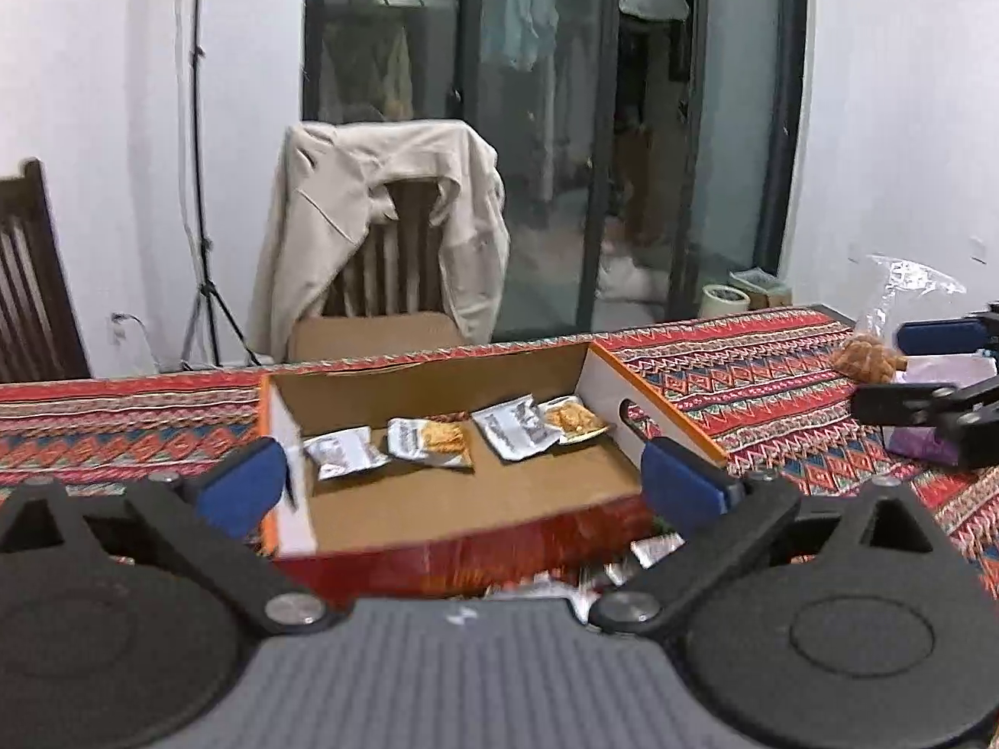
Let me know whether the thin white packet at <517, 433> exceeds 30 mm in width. Yep
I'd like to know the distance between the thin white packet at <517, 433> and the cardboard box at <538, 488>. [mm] Approximately 66 mm
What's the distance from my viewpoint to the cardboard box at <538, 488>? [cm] Approximately 45.8 cm
